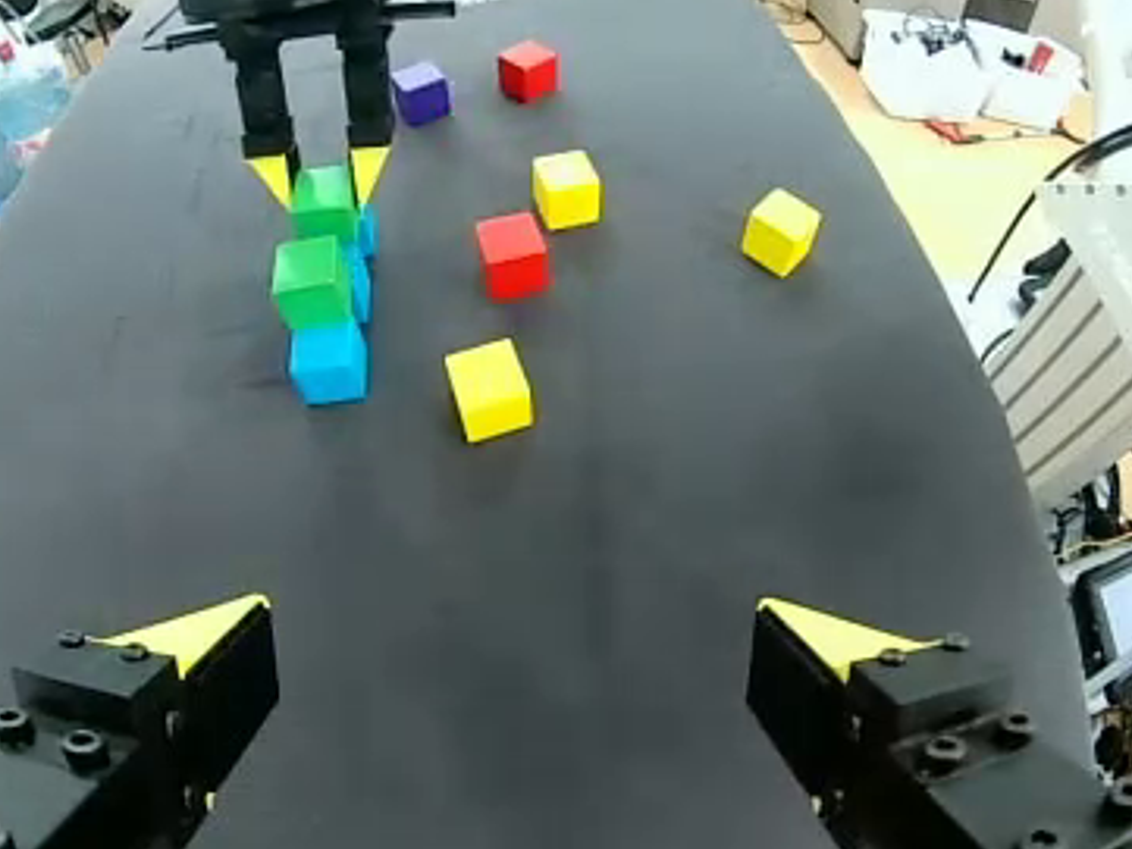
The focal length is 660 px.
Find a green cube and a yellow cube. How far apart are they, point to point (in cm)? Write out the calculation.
Green cube: at (308, 274), depth ≈ 28.8 cm
Yellow cube: at (490, 386), depth ≈ 28.5 cm
Offset across the image ≈ 9.7 cm
Depth offset = 28.8 - 28.5 = 0.3 cm
Straight-line distance = √(offset across the image² + depth offset²) = √(9.7² + 0.3²) = 9.7 cm
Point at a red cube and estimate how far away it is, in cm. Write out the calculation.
Position in the image: (512, 242)
Opposite edges: (506, 218), (522, 295)
Size in the image = √((522 - 506)² + (295 - 218)²) = 79 px
Real size ≈ 4.0 cm
Distance from the camera = focal length × real size / size in the image = 660 × 4.0 / 79 = 33.4 cm
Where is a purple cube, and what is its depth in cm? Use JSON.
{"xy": [421, 86], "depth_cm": 41.2}
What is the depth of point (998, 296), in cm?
86.5
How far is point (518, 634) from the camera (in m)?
0.254
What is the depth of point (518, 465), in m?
0.295
